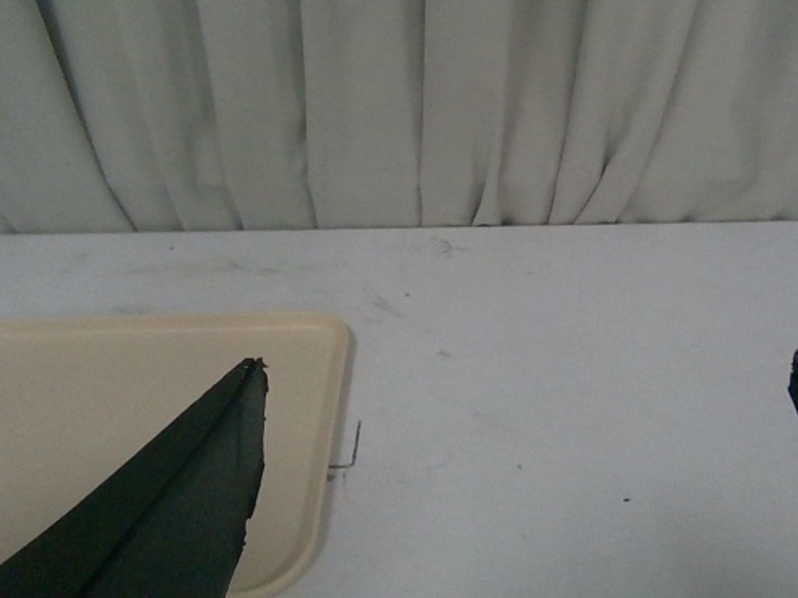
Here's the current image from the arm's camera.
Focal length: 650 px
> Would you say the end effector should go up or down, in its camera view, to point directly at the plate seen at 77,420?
Down
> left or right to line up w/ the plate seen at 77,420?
Left
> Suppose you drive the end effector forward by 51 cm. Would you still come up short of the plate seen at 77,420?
No
